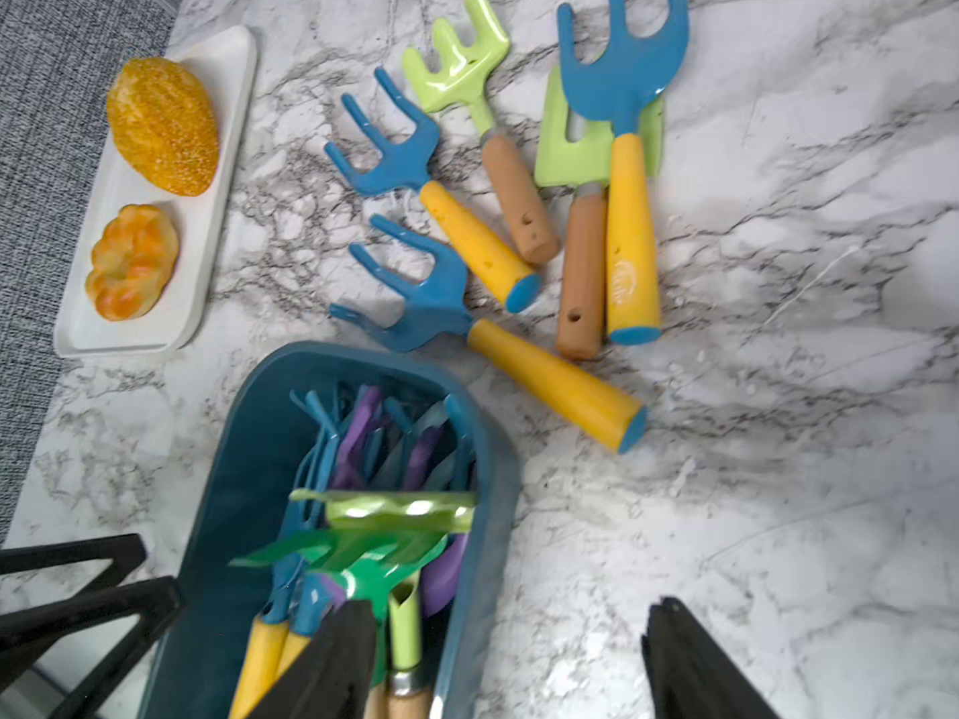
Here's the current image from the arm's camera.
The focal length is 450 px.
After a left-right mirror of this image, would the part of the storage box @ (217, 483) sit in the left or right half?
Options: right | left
right
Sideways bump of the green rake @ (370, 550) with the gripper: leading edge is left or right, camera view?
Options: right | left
left
